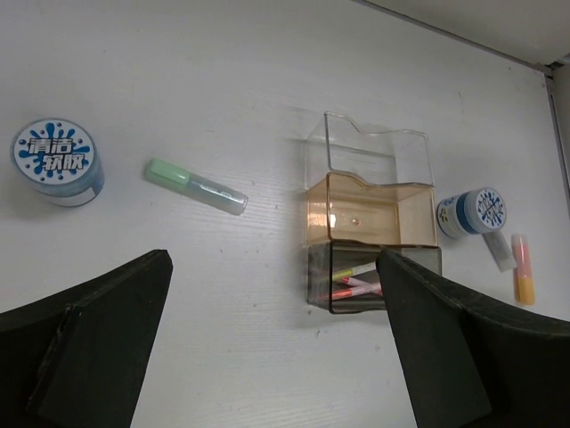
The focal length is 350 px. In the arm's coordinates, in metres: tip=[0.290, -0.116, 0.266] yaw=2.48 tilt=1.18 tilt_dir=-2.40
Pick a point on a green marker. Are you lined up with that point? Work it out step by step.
Green marker: at (197, 186)
Where the gripper would land if lowered straight down: (193, 289)
Error right in the picture ≈ -0.004 m
Error up in the picture ≈ 0.112 m
Picture right, in the arm's axes = (cos(yaw), sin(yaw)) = (cos(2.48), sin(2.48)) = (-0.789, 0.614)
Picture up, in the arm's axes = (-sin(yaw), cos(yaw)) = (-0.614, -0.789)
Move = error right × picture right + error up × picture up = -0.004 × (-0.789, 0.614) + 0.112 × (-0.614, -0.789) = (-0.066, -0.091) m
New position = tip + move = (0.290, -0.116) + (-0.066, -0.091) = (0.224, -0.207) m
Length of the move = √((-0.066)² + (-0.091)²) = 0.112 m
Lined up (within 0.02 m)? 0.112 ≥ 0.02, so no
